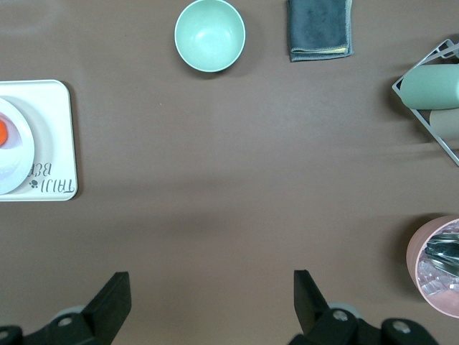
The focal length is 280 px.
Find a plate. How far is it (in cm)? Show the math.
Location: (18, 149)
Endpoints: (17, 109), (17, 187)
Size in pixels = 187 - 109 = 78 px
Real size: about 17.4 cm
Depth = focal length * real size / size in pixels = 280 * 17.4 / 78 = 62.5 cm
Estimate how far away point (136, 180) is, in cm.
61.8
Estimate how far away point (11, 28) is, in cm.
59.5
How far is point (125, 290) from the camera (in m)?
0.142
